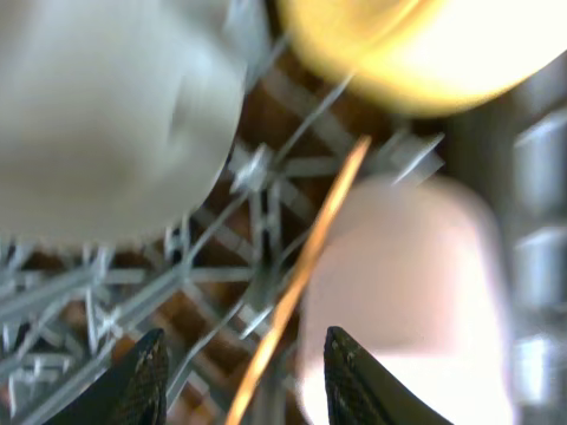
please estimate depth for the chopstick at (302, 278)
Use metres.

around 0.160 meters

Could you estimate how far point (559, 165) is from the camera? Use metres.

around 0.140 meters

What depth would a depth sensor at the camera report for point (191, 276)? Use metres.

around 0.210 meters

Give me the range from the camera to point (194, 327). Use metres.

around 0.222 meters

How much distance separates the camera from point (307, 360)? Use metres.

around 0.124 meters

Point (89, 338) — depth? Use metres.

around 0.217 meters

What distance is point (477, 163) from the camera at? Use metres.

around 0.180 meters

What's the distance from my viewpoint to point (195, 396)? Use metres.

around 0.228 meters

